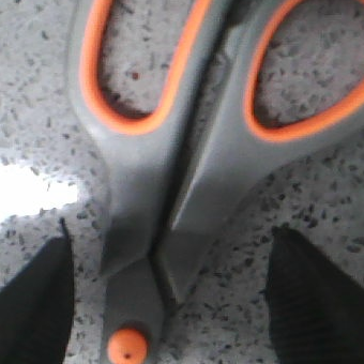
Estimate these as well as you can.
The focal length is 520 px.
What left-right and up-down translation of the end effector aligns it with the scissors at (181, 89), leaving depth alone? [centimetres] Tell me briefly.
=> Correction is 0.1 cm to the right and 3.7 cm up.
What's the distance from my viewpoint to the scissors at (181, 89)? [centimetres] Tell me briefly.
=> Approximately 12.3 cm.
